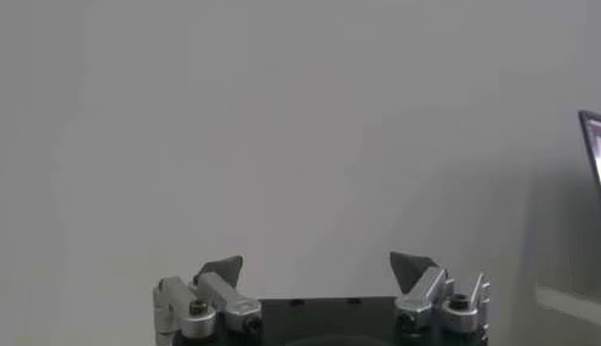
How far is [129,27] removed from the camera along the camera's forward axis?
0.503 m

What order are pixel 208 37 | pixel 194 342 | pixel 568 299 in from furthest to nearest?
pixel 208 37
pixel 568 299
pixel 194 342

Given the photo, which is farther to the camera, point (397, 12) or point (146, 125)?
point (397, 12)

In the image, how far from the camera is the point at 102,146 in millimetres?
488

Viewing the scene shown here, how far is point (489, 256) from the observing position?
567 mm

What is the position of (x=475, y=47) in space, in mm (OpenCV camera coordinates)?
(258, -184, 584)

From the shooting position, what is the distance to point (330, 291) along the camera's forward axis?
1.715 ft

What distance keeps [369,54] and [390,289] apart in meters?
0.323

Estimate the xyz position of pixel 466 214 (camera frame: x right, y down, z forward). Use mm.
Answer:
(238, 59, 565)

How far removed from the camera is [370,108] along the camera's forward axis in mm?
548

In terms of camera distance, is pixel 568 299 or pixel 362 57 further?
pixel 362 57

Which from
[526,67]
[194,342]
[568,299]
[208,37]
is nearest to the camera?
[194,342]

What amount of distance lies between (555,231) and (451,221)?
0.176 metres

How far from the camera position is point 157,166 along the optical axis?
0.496m

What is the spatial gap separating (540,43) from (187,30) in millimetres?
523

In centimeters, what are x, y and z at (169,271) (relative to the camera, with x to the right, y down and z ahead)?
(-16.0, 12.0, 48.8)

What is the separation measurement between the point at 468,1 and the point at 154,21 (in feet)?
1.457

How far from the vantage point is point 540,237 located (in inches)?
23.05

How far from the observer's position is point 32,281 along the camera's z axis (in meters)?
0.462

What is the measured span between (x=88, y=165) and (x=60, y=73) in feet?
0.384

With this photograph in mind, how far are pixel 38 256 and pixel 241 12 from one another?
0.387 m

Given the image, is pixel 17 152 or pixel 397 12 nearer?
pixel 17 152

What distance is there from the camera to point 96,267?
1.557 ft
